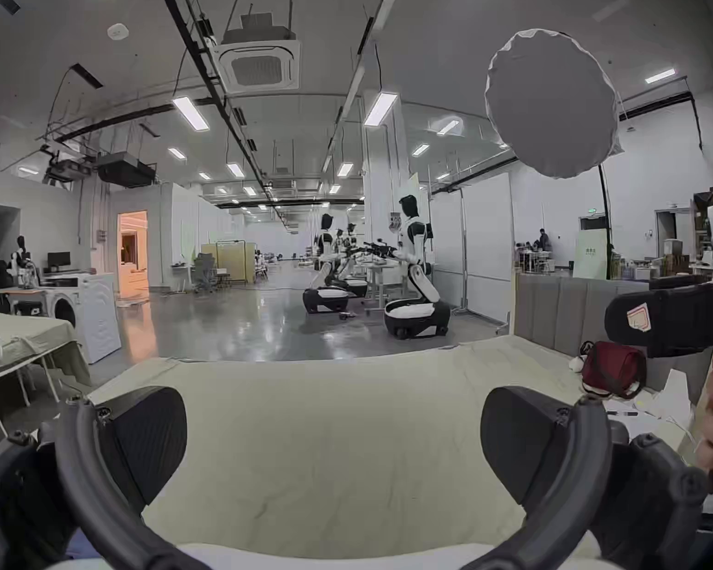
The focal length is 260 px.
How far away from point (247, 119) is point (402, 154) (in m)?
4.715

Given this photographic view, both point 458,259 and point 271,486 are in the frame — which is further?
point 458,259

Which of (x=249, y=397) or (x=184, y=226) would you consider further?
(x=184, y=226)

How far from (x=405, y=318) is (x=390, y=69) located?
5556 mm

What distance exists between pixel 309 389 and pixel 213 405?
351 millimetres

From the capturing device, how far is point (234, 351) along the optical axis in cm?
249.4

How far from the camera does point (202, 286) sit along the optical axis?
6126 millimetres

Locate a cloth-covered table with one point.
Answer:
(2,336)

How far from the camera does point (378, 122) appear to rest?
432.3 centimetres

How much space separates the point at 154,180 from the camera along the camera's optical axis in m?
5.339

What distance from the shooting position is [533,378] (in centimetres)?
83.5

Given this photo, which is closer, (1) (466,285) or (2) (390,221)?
(1) (466,285)

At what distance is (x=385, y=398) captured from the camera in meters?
0.857

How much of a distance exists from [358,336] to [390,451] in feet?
7.929

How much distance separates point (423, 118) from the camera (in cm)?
679.6

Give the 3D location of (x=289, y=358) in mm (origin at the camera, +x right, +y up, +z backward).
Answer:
(-637, -714, -2407)

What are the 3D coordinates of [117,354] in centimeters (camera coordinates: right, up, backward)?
(-247.0, -81.6, -191.8)

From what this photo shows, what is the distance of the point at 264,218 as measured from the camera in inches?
307.99
